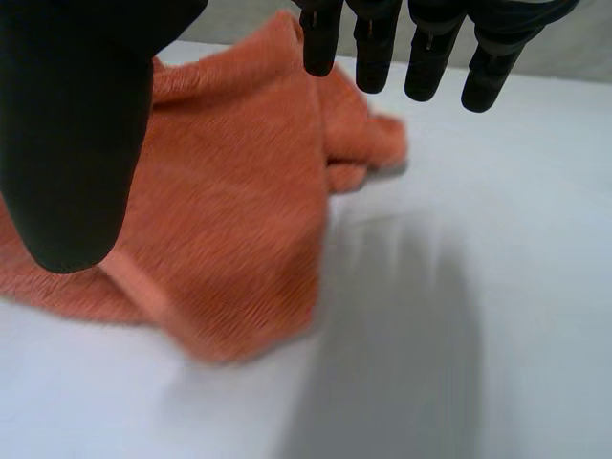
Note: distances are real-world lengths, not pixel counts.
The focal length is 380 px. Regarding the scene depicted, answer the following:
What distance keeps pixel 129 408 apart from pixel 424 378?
0.13 m

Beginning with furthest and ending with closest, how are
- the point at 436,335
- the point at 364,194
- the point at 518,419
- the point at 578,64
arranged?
the point at 578,64
the point at 364,194
the point at 436,335
the point at 518,419

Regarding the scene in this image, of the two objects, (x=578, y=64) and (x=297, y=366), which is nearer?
(x=297, y=366)

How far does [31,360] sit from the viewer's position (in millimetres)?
191

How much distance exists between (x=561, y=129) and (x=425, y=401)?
0.38 m

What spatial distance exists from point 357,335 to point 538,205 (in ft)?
0.63

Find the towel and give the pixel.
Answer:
(230,191)

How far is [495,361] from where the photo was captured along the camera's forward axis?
174 millimetres

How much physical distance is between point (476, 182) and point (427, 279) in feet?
0.44

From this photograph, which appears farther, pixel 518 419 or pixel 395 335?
pixel 395 335

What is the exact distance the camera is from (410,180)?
1.013 feet

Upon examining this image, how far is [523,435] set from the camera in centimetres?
14.8

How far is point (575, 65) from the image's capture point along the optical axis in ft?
1.92

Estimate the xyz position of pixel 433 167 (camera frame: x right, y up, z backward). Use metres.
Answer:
(0.114, 0.051, -0.327)

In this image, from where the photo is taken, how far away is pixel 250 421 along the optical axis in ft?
0.52

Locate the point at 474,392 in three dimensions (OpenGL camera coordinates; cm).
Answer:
(7.5, -7.2, -16.2)

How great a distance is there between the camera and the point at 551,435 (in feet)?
0.49

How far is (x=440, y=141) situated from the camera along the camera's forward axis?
1.226ft
